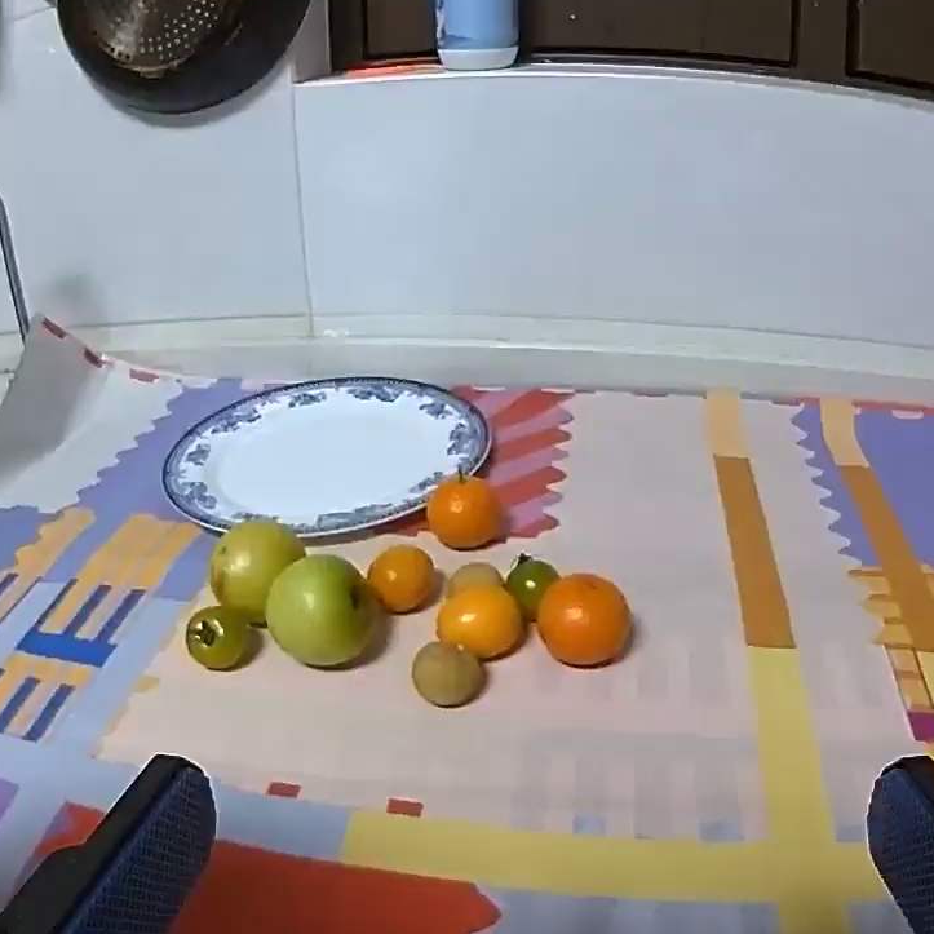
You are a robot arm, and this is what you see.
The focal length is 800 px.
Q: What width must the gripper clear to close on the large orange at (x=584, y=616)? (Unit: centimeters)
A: around 4 centimeters
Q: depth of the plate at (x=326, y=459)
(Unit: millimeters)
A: around 516 millimeters
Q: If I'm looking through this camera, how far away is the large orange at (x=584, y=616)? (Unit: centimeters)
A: around 34 centimeters
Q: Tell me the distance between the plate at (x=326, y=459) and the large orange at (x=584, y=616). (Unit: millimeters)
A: around 253 millimeters
